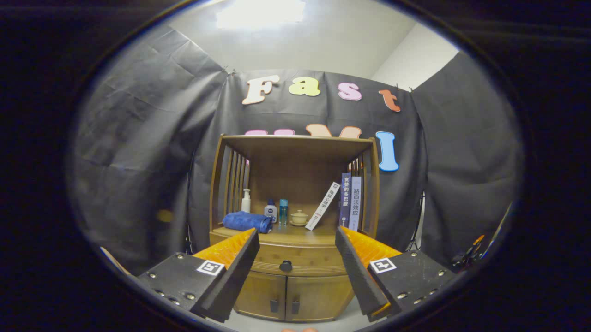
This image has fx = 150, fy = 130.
sensor-to-worktop located at (295, 234) distance (cm) ... 51.3
deeper of the wooden cabinet located at (295, 258) and the spot at (223, 84) ... spot at (223, 84)
depth to the spot at (304, 258) (cm) ... 38.0
dist the worktop located at (295, 234) to the wooden cabinet located at (295, 258) (cm) ... 13.6
distance the spot at (397, 108) to the spot at (195, 133) (cm) ... 153.4
range to the spot at (195, 133) (cm) ... 76.0
